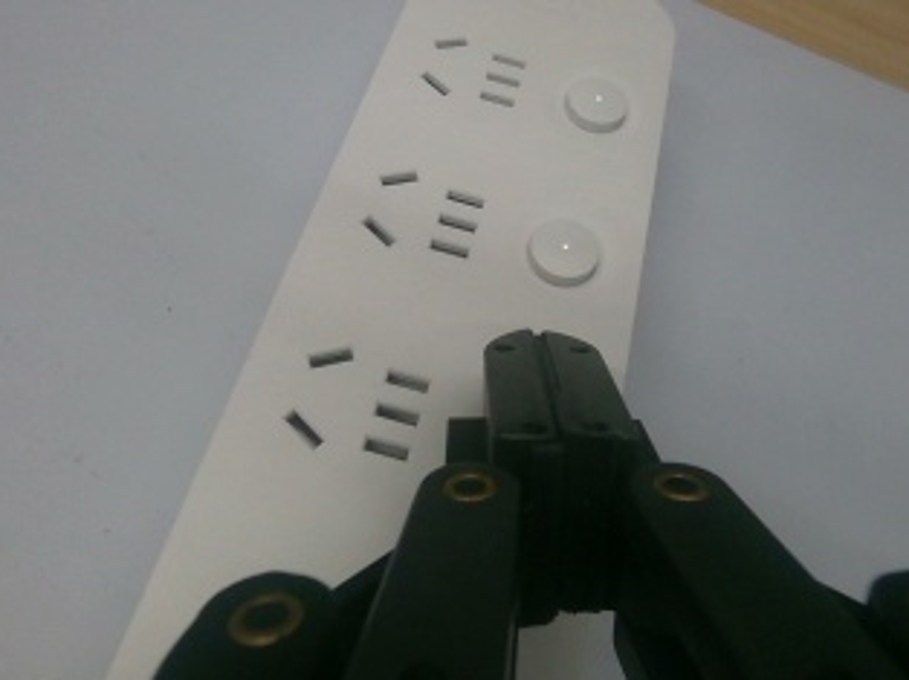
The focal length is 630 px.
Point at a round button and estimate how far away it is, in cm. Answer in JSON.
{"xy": [565, 253], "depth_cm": 12.6}
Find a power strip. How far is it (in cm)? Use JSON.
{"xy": [473, 238], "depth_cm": 12.6}
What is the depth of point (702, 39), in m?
0.20
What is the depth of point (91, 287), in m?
0.14
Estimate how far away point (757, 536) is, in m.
0.06
